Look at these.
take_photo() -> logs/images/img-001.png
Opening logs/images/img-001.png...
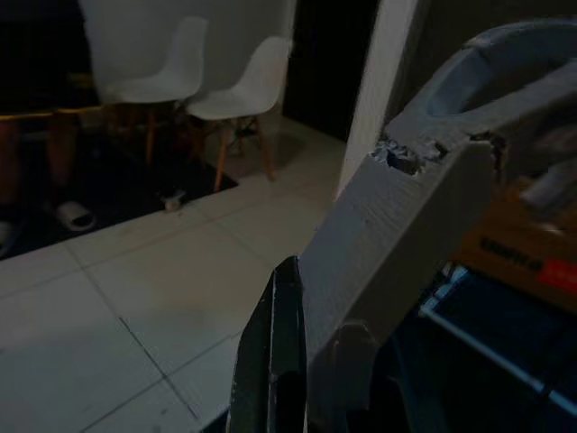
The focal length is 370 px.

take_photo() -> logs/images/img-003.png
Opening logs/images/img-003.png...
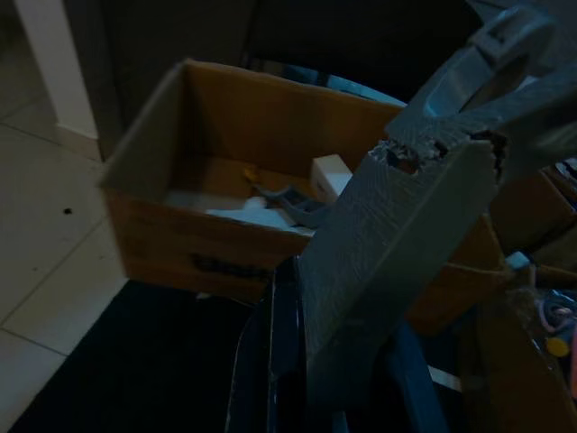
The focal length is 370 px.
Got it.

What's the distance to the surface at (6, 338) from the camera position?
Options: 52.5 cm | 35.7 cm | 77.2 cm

77.2 cm

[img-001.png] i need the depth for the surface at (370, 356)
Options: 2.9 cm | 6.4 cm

6.4 cm

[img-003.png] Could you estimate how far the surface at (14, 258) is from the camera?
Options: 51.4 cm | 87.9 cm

87.9 cm

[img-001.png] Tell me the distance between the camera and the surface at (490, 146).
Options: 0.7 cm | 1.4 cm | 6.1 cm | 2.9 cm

6.1 cm

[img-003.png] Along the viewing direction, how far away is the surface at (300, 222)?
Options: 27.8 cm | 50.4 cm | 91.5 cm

50.4 cm

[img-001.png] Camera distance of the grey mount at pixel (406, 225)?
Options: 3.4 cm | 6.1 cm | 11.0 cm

6.1 cm

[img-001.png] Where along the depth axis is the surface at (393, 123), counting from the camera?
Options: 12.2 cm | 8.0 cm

8.0 cm

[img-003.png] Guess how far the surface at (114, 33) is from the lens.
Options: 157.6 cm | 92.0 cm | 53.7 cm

92.0 cm

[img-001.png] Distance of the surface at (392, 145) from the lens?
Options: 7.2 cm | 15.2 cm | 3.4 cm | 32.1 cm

7.2 cm

